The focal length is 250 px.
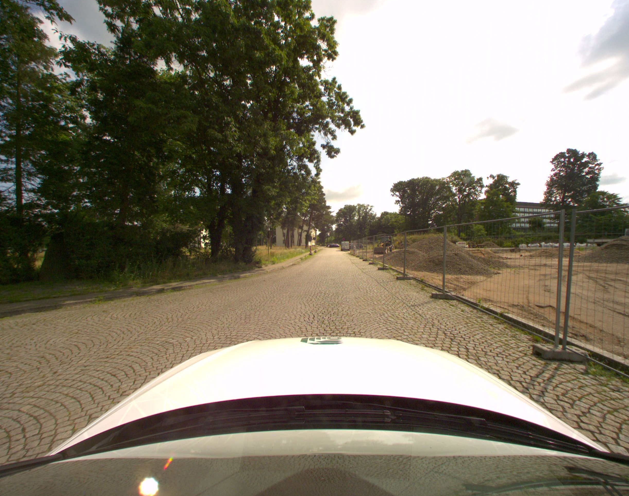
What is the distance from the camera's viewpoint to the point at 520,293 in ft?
28.8

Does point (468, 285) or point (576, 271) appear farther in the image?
point (576, 271)

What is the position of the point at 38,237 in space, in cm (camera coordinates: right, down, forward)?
(-1273, -48, 1168)

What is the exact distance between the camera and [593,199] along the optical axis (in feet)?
159

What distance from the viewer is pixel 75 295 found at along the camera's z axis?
8.46 metres

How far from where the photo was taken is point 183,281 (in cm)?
1135

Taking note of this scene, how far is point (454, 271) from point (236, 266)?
12949mm

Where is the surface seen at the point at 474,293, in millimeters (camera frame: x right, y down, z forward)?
(5586, 1576, 8714)

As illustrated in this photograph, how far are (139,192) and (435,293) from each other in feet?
45.7

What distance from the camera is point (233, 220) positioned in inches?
645

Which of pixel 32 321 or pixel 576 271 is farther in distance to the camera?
pixel 576 271

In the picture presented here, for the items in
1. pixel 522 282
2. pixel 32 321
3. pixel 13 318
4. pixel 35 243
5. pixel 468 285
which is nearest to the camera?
pixel 32 321

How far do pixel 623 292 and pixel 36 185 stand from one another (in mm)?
24292

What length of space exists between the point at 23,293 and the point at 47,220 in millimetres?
4711

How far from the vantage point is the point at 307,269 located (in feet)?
48.1

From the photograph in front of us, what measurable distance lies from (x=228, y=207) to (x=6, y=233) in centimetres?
1013

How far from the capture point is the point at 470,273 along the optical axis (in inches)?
537

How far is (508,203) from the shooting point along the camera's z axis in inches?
2745

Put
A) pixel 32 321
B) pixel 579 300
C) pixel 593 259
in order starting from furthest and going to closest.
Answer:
pixel 593 259 → pixel 579 300 → pixel 32 321

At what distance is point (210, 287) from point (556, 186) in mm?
78569

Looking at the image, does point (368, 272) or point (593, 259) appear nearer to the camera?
point (368, 272)

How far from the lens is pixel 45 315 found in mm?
6398

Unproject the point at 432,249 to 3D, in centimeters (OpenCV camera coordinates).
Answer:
(889, 12, 1873)
